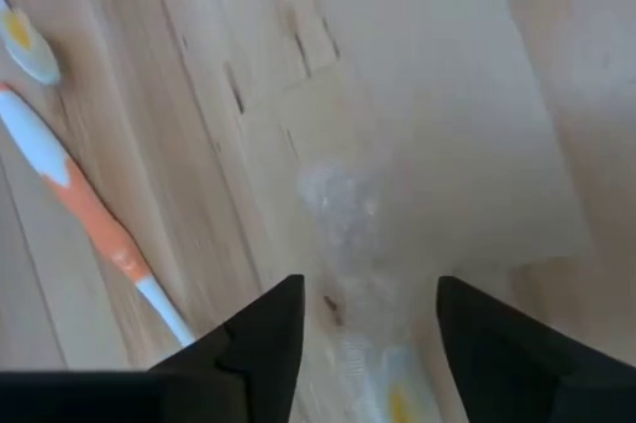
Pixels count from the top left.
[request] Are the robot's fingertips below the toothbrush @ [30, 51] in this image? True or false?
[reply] true
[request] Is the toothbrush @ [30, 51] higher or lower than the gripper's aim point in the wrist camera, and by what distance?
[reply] up: 6.4 cm
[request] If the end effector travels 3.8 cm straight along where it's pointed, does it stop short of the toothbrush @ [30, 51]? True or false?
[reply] true
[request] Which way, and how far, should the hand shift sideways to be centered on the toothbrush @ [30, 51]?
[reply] left: 13.1 cm
